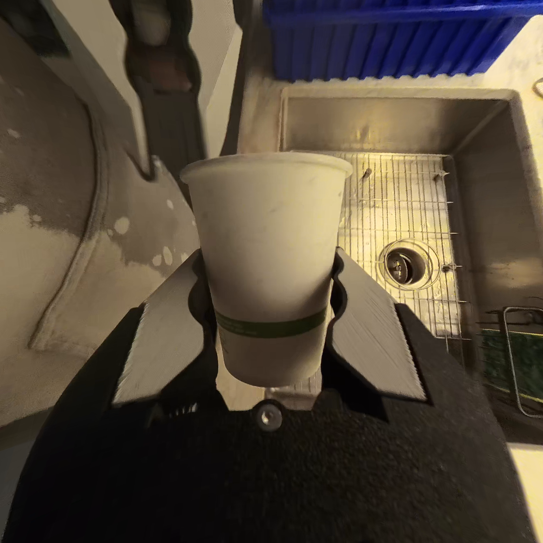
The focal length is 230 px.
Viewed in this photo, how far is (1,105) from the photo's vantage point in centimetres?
10.9

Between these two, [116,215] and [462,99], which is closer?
[116,215]

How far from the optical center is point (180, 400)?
6.5 cm

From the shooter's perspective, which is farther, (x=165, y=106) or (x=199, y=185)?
(x=165, y=106)

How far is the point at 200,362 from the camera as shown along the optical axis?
68 millimetres

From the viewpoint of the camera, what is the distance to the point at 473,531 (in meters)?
0.04

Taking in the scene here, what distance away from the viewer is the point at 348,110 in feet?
1.54

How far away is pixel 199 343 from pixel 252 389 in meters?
0.28

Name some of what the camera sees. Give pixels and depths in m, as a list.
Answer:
- sink (484, 123): 0.470 m

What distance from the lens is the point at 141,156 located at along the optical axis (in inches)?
3.78

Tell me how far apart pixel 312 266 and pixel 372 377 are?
0.05 m

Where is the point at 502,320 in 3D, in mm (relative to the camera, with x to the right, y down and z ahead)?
(354, 75, 350)

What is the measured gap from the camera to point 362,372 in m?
0.07

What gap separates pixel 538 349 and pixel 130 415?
50.5cm

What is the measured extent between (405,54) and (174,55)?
0.46 metres

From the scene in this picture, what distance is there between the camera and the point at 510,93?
0.41 meters

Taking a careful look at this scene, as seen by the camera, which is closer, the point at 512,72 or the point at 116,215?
the point at 116,215

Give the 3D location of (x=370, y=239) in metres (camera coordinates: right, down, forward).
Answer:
(0.236, -0.075, 0.540)
